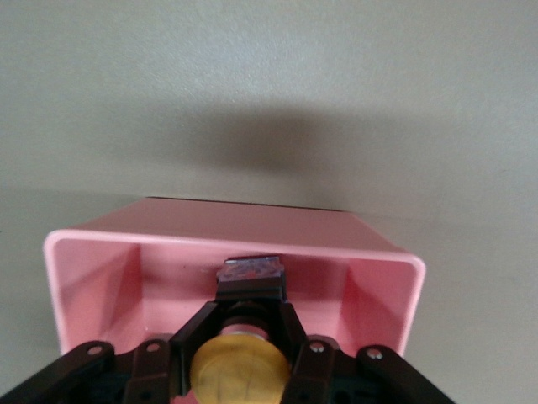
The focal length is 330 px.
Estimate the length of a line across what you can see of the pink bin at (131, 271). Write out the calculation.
True size ≈ 14.3 cm
Edge pixels: (48, 274), (422, 277)
Size in the image = √((422 - 48)² + (277 - 274)²) = 374 px
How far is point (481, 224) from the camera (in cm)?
19.9
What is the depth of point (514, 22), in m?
0.167
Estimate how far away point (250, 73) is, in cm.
17.2
